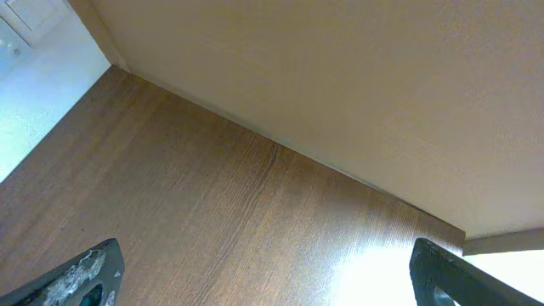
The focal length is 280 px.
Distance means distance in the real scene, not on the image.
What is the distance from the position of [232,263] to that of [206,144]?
225mm

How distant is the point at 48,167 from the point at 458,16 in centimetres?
64.1

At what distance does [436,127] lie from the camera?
1.083 ft

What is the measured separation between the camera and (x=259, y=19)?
0.315m

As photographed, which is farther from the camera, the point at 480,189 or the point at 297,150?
the point at 297,150

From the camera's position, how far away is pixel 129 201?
0.490 metres

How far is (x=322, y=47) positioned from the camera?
30.7 cm

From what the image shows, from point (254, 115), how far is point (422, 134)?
27.7 centimetres

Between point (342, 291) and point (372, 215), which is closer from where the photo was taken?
point (342, 291)

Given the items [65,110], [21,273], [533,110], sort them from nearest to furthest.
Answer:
[533,110], [21,273], [65,110]

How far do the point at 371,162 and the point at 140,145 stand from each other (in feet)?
1.409

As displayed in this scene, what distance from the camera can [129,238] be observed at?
46.6 cm

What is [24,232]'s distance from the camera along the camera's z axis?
45.7 centimetres

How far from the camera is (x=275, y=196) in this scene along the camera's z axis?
51.5cm

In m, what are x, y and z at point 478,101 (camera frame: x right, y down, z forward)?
(0.210, -0.051, 0.275)

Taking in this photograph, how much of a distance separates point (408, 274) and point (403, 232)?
0.481 m

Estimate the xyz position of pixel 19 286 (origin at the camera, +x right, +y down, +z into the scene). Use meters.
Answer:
(-0.391, 0.209, 0.427)

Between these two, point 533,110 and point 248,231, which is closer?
point 533,110

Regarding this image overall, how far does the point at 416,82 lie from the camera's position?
29.0 centimetres

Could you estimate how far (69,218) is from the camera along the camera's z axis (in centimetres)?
47.1

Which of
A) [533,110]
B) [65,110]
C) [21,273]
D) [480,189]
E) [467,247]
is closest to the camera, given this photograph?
[533,110]

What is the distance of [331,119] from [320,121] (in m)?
0.022

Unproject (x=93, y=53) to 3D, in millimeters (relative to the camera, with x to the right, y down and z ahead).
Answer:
(-349, -194, 541)
